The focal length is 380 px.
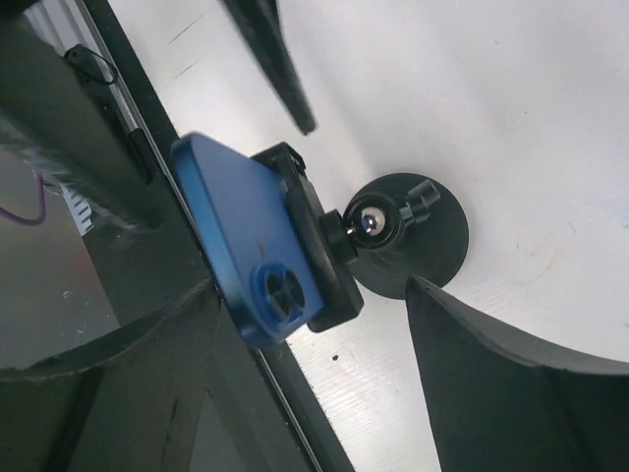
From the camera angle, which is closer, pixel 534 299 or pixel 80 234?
pixel 534 299

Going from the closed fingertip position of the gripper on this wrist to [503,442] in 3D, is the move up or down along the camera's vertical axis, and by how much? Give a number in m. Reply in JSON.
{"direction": "down", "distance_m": 0.021}

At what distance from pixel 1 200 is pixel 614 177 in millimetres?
670

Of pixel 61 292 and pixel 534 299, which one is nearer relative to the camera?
pixel 534 299

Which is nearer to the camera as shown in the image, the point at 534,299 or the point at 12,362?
the point at 534,299

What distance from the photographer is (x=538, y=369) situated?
6.2cm

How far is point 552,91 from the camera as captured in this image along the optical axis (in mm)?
318

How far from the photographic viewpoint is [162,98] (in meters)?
0.427

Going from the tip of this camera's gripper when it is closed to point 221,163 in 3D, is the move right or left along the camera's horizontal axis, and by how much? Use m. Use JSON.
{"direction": "left", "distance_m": 0.028}

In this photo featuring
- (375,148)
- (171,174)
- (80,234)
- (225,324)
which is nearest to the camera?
(375,148)

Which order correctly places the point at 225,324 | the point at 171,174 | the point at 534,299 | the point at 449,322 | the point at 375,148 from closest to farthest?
1. the point at 449,322
2. the point at 534,299
3. the point at 375,148
4. the point at 225,324
5. the point at 171,174

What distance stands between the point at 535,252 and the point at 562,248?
0.068 ft

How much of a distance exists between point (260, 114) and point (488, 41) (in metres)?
0.221

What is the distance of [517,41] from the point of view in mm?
327

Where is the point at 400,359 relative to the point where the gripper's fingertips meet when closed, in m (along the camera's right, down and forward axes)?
(0.078, 0.089, 0.195)

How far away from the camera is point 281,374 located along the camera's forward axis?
0.376m

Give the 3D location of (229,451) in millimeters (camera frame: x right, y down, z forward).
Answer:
(-87, 212, 383)

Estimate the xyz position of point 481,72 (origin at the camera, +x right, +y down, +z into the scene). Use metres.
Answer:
(0.145, -0.149, 0.334)

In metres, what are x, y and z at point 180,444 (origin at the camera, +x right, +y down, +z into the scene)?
(-0.038, 0.057, 0.106)

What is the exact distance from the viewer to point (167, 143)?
0.423 meters

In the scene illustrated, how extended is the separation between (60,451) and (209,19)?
1.488 feet

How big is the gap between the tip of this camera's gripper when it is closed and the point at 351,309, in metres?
0.021

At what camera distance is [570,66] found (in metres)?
0.315

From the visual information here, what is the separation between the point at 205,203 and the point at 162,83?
393 mm

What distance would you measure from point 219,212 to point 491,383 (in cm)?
7.6

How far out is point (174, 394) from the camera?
0.102m

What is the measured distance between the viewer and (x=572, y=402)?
2.08 inches
